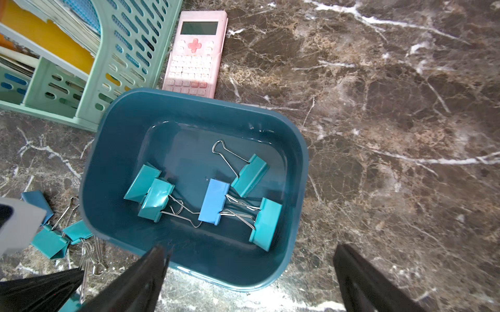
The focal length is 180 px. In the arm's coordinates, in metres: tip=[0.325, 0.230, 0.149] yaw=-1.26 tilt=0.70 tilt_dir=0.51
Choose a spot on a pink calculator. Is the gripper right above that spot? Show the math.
Pink calculator: at (191, 74)
Spot straight below the gripper: (264, 225)
Gap right in the image ≈ -0.104 m
Gap up in the image ≈ 0.194 m
Image right, in the arm's axes = (cos(yaw), sin(yaw)) = (cos(-1.26), sin(-1.26)) = (0.306, -0.952)
Image up, in the arm's axes = (-sin(yaw), cos(yaw)) = (0.952, 0.306)
Move = gap right × image right + gap up × image up = -0.104 × (0.306, -0.952) + 0.194 × (0.952, 0.306) = (0.153, 0.158) m
New position = tip + move = (0.325, 0.230) + (0.153, 0.158) = (0.478, 0.388) m
Distance to move = √(0.153² + 0.158²) = 0.220 m
Lined up (within 0.02 m)? 0.220 ≥ 0.02, so no
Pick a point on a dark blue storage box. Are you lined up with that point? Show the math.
Dark blue storage box: at (164, 128)
Spot straight below the gripper: (264, 225)
Gap right in the image ≈ -0.152 m
Gap up in the image ≈ 0.125 m
Image right, in the arm's axes = (cos(yaw), sin(yaw)) = (cos(-1.26), sin(-1.26)) = (0.306, -0.952)
Image up, in the arm's axes = (-sin(yaw), cos(yaw)) = (0.952, 0.306)
Move = gap right × image right + gap up × image up = -0.152 × (0.306, -0.952) + 0.125 × (0.952, 0.306) = (0.072, 0.183) m
New position = tip + move = (0.325, 0.230) + (0.072, 0.183) = (0.397, 0.413) m
Distance to move = √(0.072² + 0.183²) = 0.197 m
Lined up (within 0.02 m)? 0.197 ≥ 0.02, so no
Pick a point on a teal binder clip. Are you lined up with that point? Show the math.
Teal binder clip: at (148, 173)
Spot straight below the gripper: (264, 225)
Gap right in the image ≈ -0.162 m
Gap up in the image ≈ 0.059 m
Image right, in the arm's axes = (cos(yaw), sin(yaw)) = (cos(-1.26), sin(-1.26)) = (0.306, -0.952)
Image up, in the arm's axes = (-sin(yaw), cos(yaw)) = (0.952, 0.306)
Move = gap right × image right + gap up × image up = -0.162 × (0.306, -0.952) + 0.059 × (0.952, 0.306) = (0.007, 0.172) m
New position = tip + move = (0.325, 0.230) + (0.007, 0.172) = (0.332, 0.402) m
Distance to move = √(0.007² + 0.172²) = 0.172 m
Lined up (within 0.02 m)? 0.172 ≥ 0.02, so no
